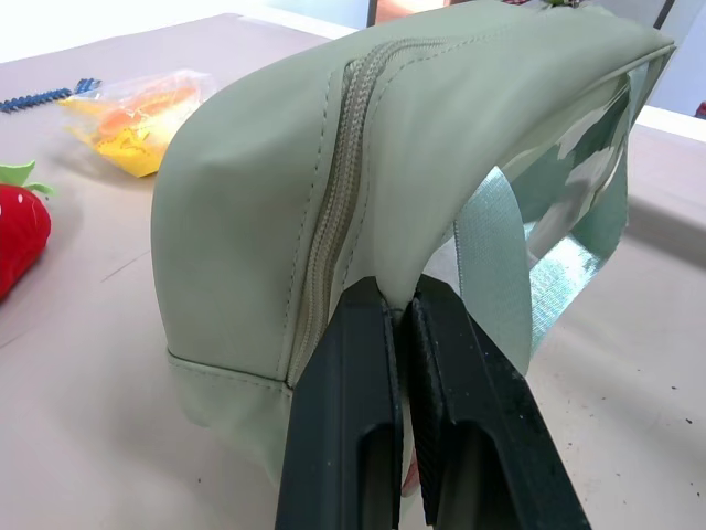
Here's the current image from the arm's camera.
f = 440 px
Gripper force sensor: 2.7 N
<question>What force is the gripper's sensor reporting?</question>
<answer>The gripper's force sensor reports 2.7 N.</answer>
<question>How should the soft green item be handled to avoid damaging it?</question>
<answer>Grip it gently but firmly by a fold of its material, without pulling on the zipper.</answer>
<question>What depth would a depth sensor at the camera report for the spot at <107, 417>? Give it in centimeters. Leave out the unit.</question>
<answer>19.1</answer>
<question>How far is the zipper at <337, 188> from where the picture was taken? Give it in centimeters. Leave out the unit.</question>
<answer>9.8</answer>
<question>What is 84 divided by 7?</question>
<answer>12</answer>
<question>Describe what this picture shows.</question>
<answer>A black gripper is pinching a pale green zippered bag above a light pinkish surface, with a red strawberry-like object, a clear bag with yellow and orange contents, and a blue twisted item off to the left.</answer>
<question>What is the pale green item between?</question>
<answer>The black gripper's jaws</answer>
